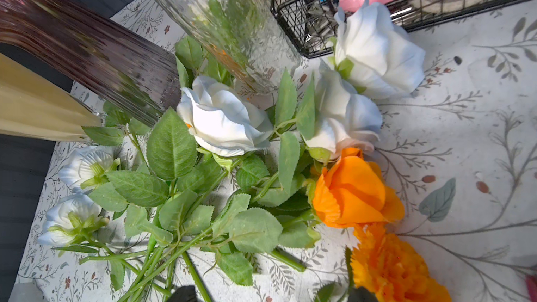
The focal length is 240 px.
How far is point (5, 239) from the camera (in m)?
0.551
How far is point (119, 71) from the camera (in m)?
0.269
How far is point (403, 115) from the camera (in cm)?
20.0
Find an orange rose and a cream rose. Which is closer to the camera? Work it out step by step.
Orange rose: at (353, 199), depth ≈ 15.4 cm
Cream rose: at (231, 127), depth ≈ 18.4 cm
Depths: 15.4 < 18.4
Answer: orange rose
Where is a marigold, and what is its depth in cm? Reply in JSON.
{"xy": [388, 265], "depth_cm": 14.0}
